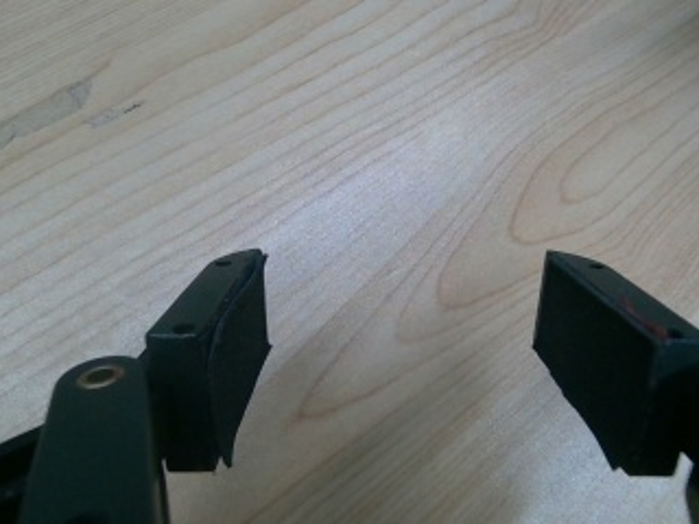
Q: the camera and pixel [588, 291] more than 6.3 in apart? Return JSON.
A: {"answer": false}
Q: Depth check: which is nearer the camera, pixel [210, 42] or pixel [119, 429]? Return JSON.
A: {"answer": "pixel [119, 429]"}
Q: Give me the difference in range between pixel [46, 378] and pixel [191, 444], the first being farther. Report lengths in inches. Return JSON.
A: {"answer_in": 1.8}
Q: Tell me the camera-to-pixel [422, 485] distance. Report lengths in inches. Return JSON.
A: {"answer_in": 4.3}
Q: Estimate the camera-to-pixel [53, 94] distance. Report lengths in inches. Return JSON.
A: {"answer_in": 5.9}
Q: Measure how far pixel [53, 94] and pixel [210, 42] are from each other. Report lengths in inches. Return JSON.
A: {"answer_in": 2.0}
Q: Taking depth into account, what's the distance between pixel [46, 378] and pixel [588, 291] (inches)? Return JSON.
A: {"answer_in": 4.9}
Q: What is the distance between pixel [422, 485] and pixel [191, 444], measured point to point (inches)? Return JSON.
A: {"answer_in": 2.4}
